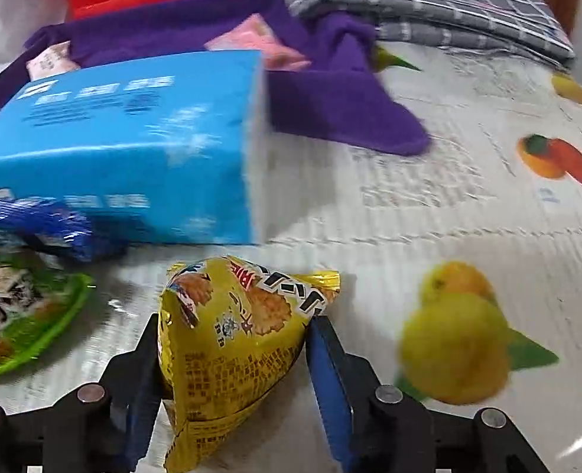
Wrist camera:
If I'm looking through this camera, how far away is the surface at <415, 219> (inches)? No need to be exact.
Answer: 7
Measure the straight-line distance from the surface at <276, 288> to the fruit-print cover at <499, 208>. Give it in inches. No need to be exact.
Answer: 6
Looking at this photo, is the fruit-print cover at <499, 208> farther from the camera than the surface at <466, 428>?
Answer: yes
What's the camera's distance to the surface at <32, 341> (inches)? No need to be exact.
Answer: 5
Assess if the surface at <217, 161> is at a larger distance from the camera than the surface at <276, 288>.
Answer: yes
Tell me the distance from the camera to the surface at <143, 49>. Give it in inches. No need to be exact.
Answer: 12
